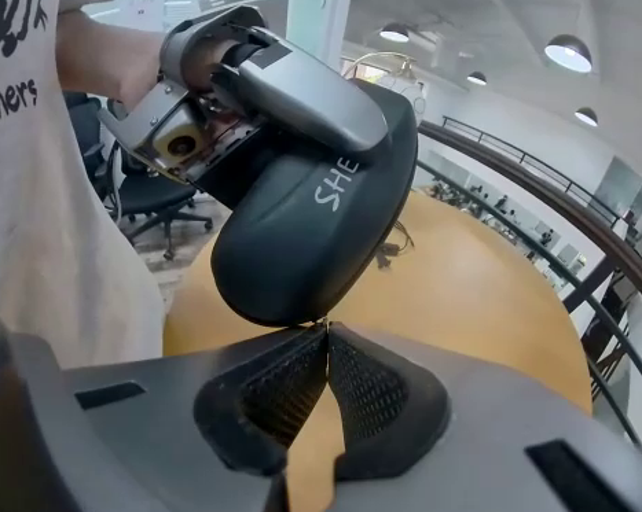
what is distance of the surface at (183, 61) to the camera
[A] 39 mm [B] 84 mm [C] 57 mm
B
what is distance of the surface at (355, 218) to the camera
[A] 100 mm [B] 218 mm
A
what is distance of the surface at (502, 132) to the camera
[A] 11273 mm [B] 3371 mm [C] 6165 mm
B
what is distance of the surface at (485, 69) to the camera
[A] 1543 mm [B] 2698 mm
B
